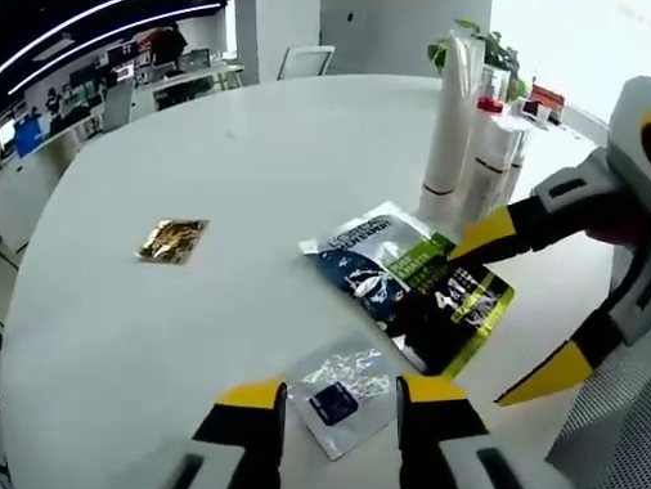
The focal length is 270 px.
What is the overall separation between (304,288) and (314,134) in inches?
12.88

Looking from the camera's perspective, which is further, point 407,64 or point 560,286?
point 407,64

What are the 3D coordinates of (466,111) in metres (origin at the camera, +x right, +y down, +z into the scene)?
(0.120, -0.116, 0.190)

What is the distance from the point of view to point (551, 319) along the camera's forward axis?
172mm

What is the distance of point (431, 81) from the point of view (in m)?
1.141

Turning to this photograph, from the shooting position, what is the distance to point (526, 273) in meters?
0.212

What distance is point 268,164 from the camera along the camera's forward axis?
1.190 ft

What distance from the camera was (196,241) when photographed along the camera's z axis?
0.811 ft

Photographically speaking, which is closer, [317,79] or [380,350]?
[380,350]

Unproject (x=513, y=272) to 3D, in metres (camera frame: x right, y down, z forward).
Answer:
(0.181, 0.025, 0.214)

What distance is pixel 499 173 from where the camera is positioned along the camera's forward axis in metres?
0.188

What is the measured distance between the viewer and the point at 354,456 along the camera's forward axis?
0.385 ft

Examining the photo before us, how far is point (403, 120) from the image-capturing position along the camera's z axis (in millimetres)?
527

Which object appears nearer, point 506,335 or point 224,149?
point 506,335

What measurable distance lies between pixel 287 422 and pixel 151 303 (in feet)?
0.492

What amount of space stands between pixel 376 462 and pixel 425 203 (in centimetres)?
23.5

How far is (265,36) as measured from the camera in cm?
205.5

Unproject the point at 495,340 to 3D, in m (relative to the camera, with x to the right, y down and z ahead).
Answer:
(0.128, 0.071, 0.166)

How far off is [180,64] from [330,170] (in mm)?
3803

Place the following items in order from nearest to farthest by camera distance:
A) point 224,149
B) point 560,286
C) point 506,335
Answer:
1. point 506,335
2. point 560,286
3. point 224,149

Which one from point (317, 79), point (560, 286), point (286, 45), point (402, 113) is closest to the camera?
point (560, 286)

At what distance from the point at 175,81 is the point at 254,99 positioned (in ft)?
6.089

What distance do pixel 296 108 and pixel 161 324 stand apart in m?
0.559
